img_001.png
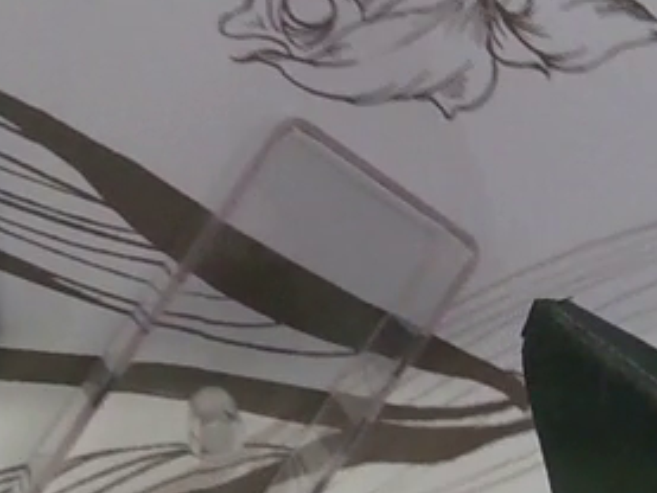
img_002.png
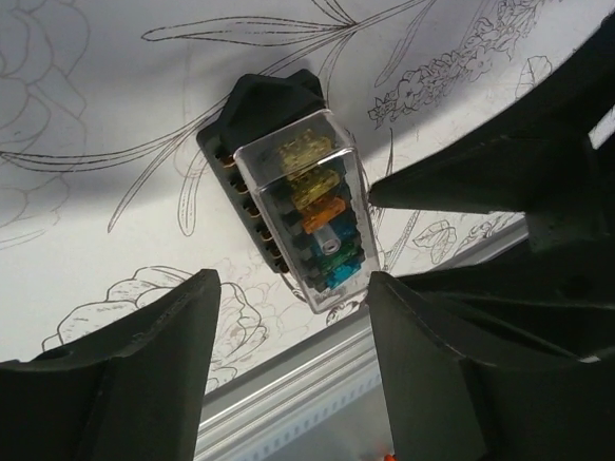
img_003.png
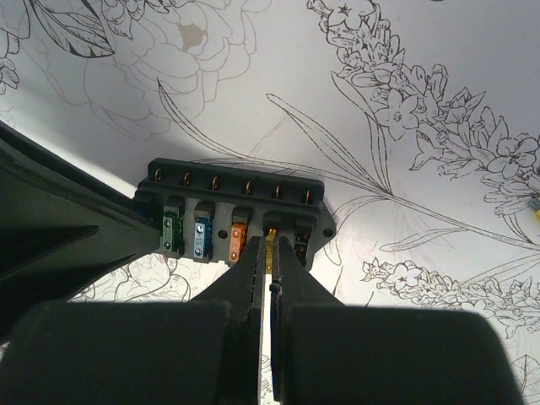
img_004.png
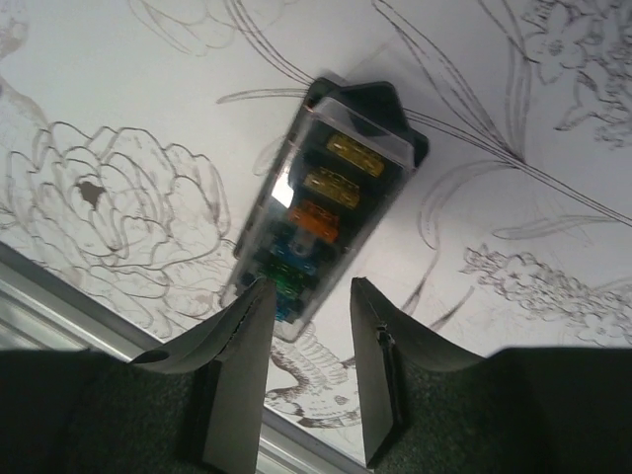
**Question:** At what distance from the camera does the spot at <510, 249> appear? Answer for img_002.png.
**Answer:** 41.1 cm

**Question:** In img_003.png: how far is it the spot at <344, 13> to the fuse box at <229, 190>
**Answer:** 9.8 cm

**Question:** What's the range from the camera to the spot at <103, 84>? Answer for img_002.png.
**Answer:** 12.5 cm

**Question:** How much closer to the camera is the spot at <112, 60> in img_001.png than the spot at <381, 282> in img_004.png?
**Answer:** 4.4 cm

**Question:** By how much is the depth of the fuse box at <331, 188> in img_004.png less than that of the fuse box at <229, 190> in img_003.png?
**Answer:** 3.9 cm

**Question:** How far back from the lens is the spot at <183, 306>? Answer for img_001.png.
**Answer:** 15.6 cm

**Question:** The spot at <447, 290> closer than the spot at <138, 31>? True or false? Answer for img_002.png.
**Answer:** false

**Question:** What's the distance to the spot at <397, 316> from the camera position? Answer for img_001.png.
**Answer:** 16.4 cm

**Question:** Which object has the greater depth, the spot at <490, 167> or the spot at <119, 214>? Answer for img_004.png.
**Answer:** the spot at <119, 214>

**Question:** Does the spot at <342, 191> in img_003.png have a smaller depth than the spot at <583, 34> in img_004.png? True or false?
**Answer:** false

